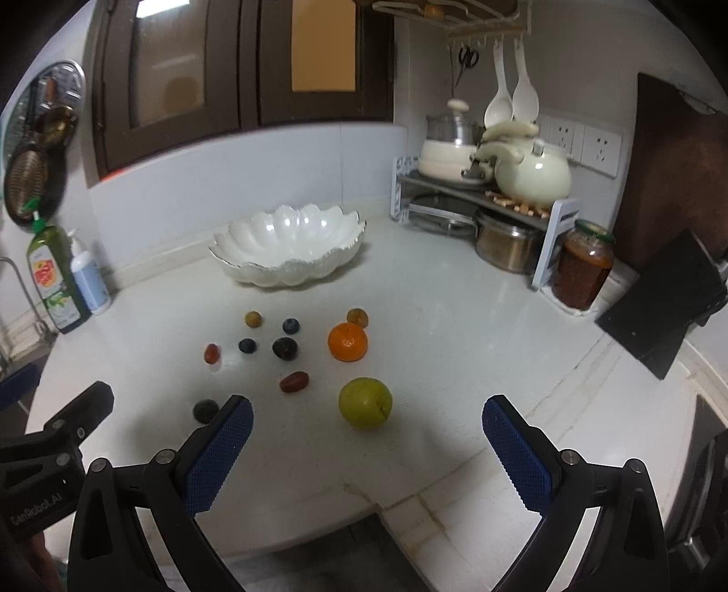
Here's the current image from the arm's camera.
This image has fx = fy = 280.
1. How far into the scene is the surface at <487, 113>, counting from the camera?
The surface at <487, 113> is at a depth of 43.4 centimeters.
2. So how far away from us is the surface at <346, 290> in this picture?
The surface at <346, 290> is at a depth of 43.6 centimeters.
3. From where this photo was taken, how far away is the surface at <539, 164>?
The surface at <539, 164> lies at roughly 36.6 centimeters from the camera.
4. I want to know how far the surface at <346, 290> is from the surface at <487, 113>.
The vector from the surface at <346, 290> to the surface at <487, 113> has a length of 46.9 centimeters.
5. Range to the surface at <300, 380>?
The surface at <300, 380> appears at a camera distance of 28.1 centimeters.
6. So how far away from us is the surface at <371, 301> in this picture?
Looking through the camera, the surface at <371, 301> is about 41.3 centimeters away.
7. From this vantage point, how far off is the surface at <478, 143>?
The surface at <478, 143> lies at roughly 46.6 centimeters from the camera.
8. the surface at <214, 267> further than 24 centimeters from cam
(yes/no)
Yes
